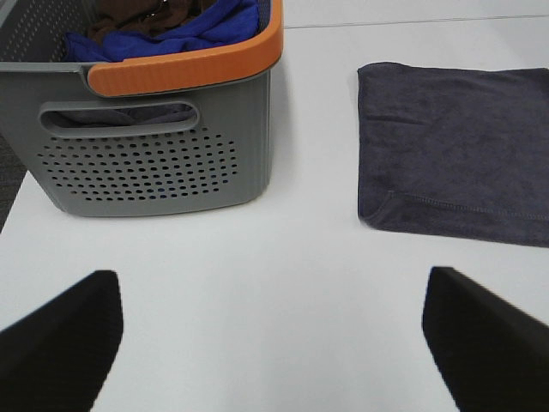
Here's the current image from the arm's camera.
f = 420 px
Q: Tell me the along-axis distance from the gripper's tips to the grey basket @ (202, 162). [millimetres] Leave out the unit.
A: 266
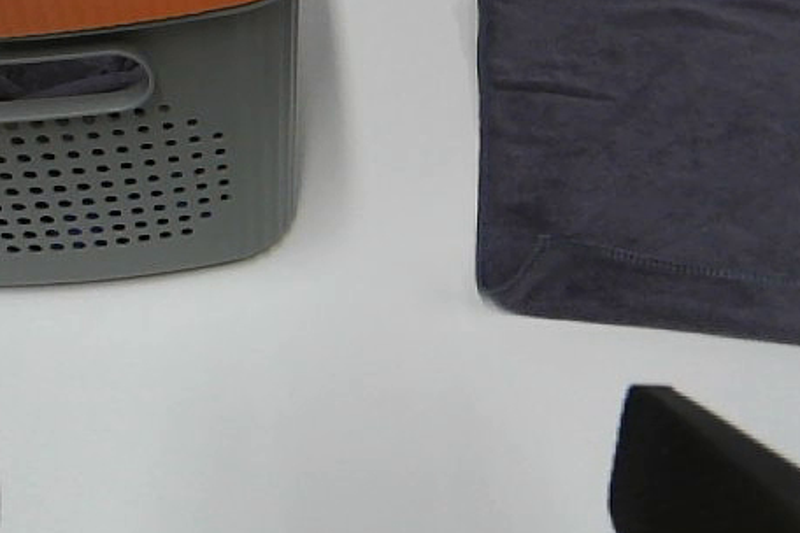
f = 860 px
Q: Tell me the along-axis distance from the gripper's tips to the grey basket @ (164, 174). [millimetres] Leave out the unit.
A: 266
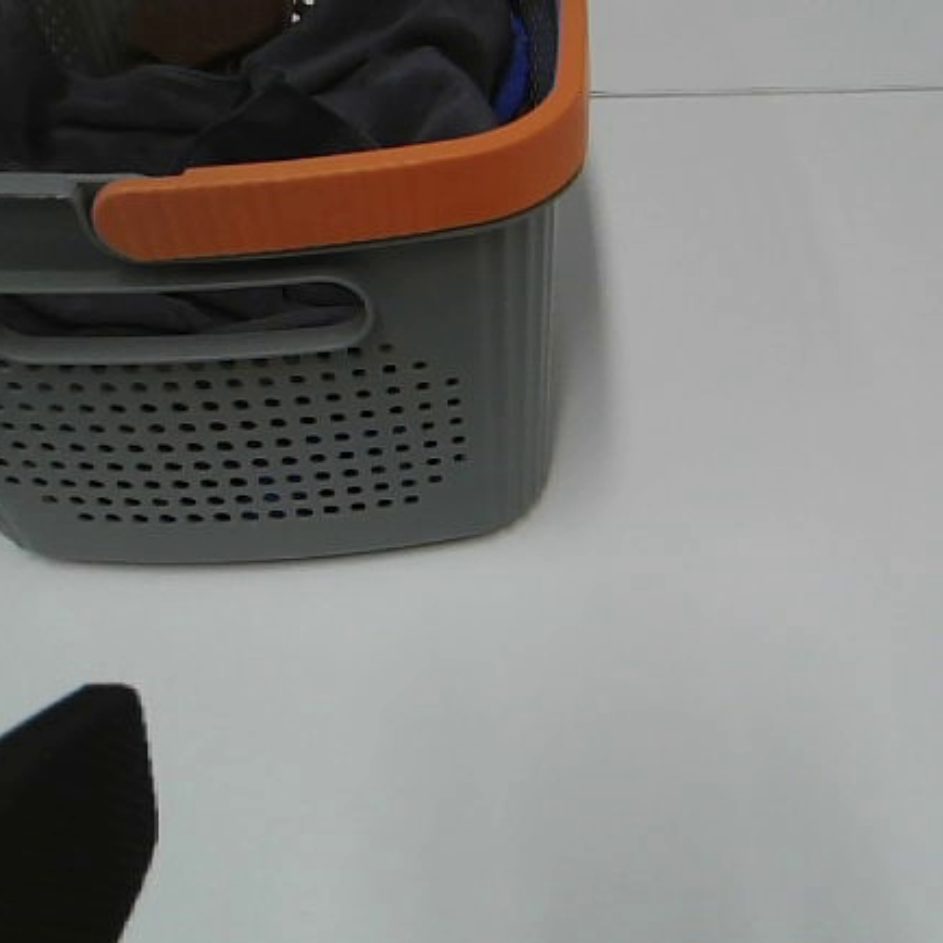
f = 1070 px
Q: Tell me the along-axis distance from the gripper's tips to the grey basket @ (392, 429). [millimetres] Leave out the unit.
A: 266
